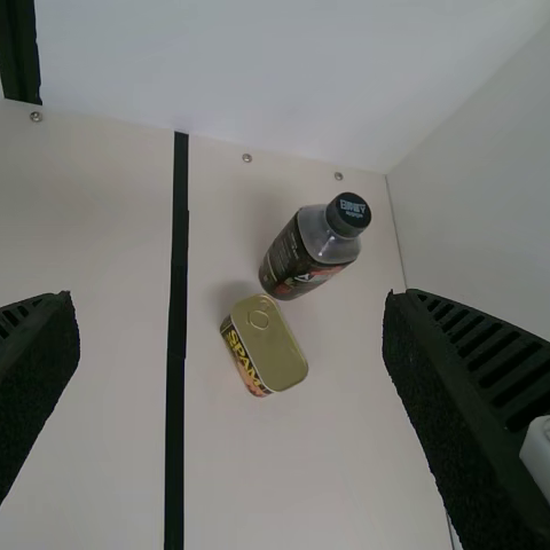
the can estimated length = 10 centimetres
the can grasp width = 6 centimetres
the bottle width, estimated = 7 centimetres
